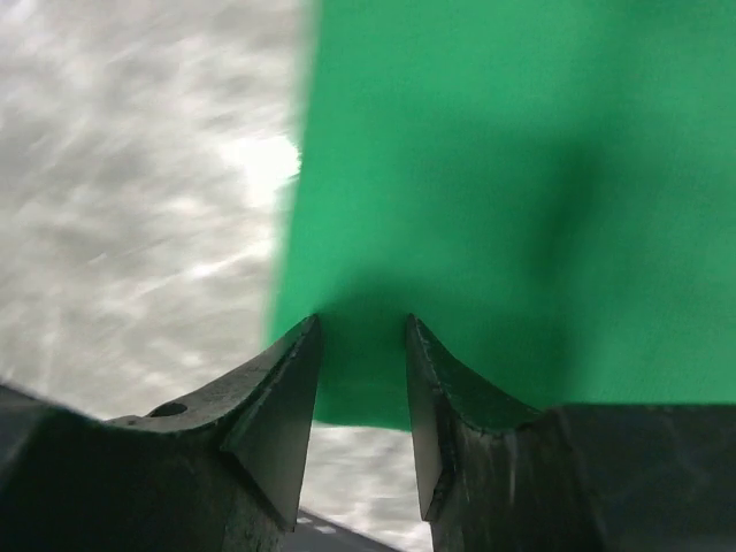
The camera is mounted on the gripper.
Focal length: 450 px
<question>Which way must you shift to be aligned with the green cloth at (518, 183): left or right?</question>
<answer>right</answer>
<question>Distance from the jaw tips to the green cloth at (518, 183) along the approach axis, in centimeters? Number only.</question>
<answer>2.3</answer>
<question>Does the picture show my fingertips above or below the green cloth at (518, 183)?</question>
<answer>below</answer>
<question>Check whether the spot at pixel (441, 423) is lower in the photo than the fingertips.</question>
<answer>yes</answer>
